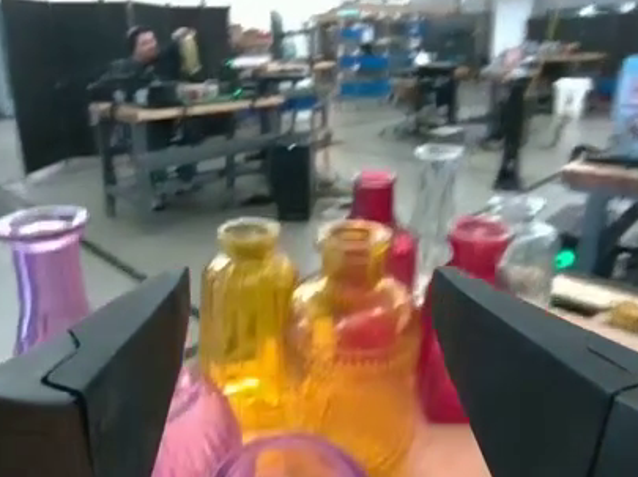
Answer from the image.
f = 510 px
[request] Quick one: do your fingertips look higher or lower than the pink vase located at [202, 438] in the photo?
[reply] The fingertips are higher in the photo.
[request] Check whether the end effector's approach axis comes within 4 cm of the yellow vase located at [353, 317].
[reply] no
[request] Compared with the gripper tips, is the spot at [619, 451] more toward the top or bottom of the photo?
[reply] The spot at [619, 451] is closer to the bottom edge than the gripper tips.
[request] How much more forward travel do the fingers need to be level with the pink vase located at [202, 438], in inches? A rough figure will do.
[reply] Close to 1 in.
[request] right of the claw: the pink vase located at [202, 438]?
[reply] no
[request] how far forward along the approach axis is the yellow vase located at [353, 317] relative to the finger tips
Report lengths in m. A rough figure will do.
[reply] 0.09 m along the approach axis.
